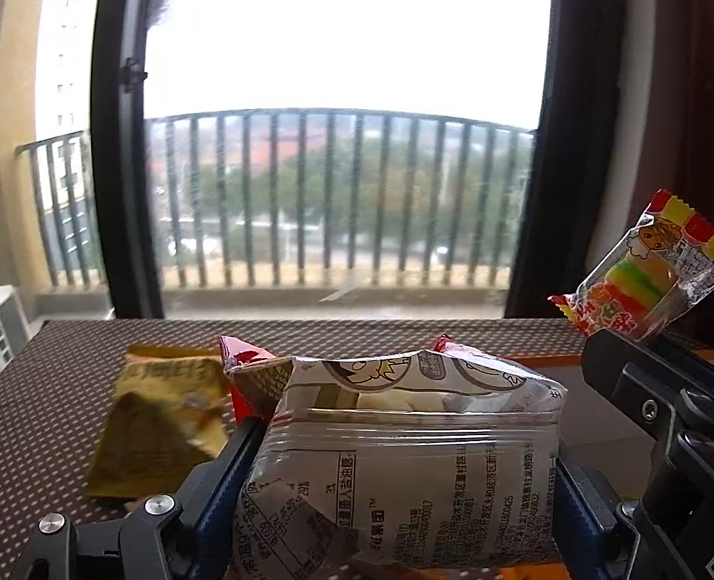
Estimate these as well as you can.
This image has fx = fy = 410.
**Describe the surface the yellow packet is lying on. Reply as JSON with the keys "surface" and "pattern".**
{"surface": "covered tabletop", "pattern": "light dots on dark brown"}

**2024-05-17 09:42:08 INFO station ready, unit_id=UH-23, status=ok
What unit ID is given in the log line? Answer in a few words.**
UH-23

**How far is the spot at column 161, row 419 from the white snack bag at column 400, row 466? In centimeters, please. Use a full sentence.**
The distance separating the spot at column 161, row 419 and the white snack bag at column 400, row 466 is roughly 28 centimetres.

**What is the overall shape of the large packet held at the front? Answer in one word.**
Rectangular

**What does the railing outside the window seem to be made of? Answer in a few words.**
Dark painted metal

